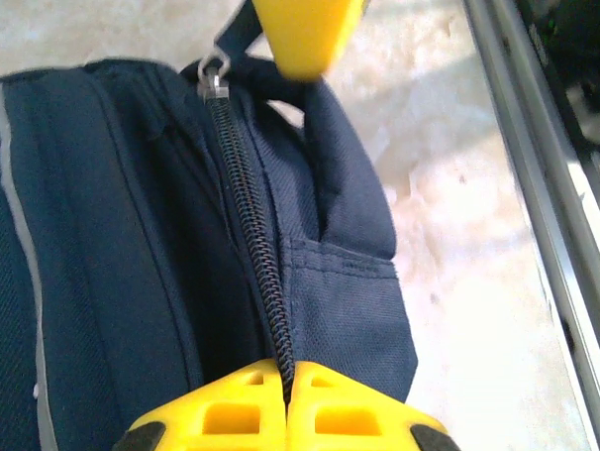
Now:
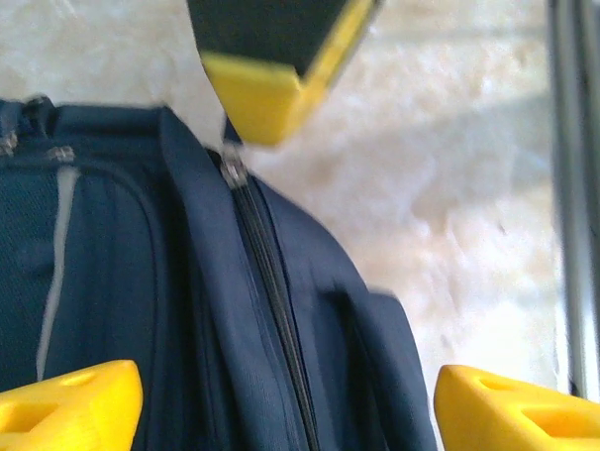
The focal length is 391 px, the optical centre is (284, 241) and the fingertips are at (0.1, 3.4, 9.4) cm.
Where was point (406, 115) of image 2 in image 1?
[350, 90]
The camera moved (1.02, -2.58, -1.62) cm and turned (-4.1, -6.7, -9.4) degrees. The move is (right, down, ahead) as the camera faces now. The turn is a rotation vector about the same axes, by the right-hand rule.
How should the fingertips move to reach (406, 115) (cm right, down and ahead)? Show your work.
Same point in image 1: (350, 90)
Lens distortion: small
Without the rotation = (350, 90) rotated by (4.1, 6.7, 9.4) degrees = (429, 69)
Shift in y = 69 - 115 = -46 px
Pixels from centre = 69 - 241 = -172 px
Depth = (focal length · move down - pixels from centre · move ahead) / shift = (391 · (-2.58) - (-172) · (-1.62)) / (-46) = (-1008.78 - 278.64) / (-46) = -1287.42 / (-46) = 28.0 cm
Right of the camera = (x - centre x) · depth / focal length = (406 - 284) · 28.0 / 391 = 8.7 cm
Down from the camera = (y - centre y) · depth / focal length = (115 - 241) · 28.0 / 391 = -9.0 cm
Offset = (right, down, depth) - fingertips = (8.7, -9.0, 28.0) - (0.1, 3.4, 9.4) = (8.6, -12.4, 18.6) cm
Between the fingers? no
